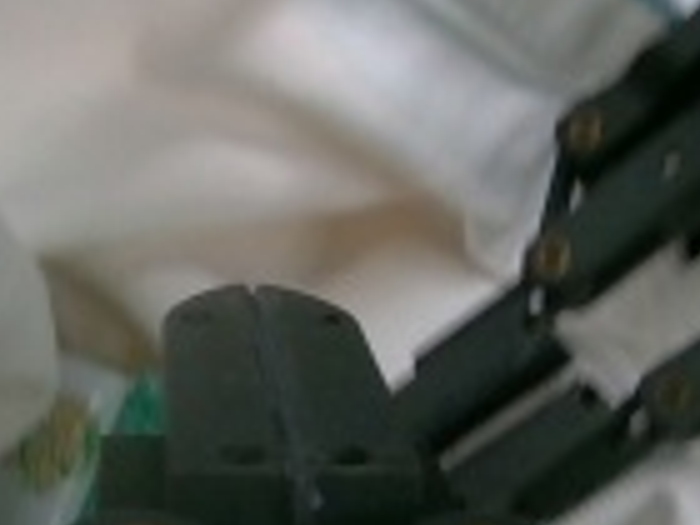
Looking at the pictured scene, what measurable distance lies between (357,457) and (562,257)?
0.12 metres

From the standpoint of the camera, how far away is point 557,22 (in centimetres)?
21.9

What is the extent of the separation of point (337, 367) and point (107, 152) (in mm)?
128

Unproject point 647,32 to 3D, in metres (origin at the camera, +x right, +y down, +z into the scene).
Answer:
(0.054, -0.043, 0.217)

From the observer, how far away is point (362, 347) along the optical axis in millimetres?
105

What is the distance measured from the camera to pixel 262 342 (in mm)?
106

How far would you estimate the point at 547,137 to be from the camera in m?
0.23

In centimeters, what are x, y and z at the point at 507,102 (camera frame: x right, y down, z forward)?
(3.0, -3.2, 22.8)

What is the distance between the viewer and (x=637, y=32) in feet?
0.71

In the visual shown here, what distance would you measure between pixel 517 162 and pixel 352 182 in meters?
0.03

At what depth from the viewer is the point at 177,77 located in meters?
0.22

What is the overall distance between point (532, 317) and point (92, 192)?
0.09m

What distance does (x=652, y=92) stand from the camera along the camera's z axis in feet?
0.65

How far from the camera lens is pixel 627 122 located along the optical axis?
20.0 cm

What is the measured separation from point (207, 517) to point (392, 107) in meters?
0.15

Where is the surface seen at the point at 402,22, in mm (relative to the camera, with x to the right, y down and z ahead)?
(9, -47, 220)

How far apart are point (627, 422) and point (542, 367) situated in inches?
0.91

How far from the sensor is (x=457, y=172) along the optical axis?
0.746 feet
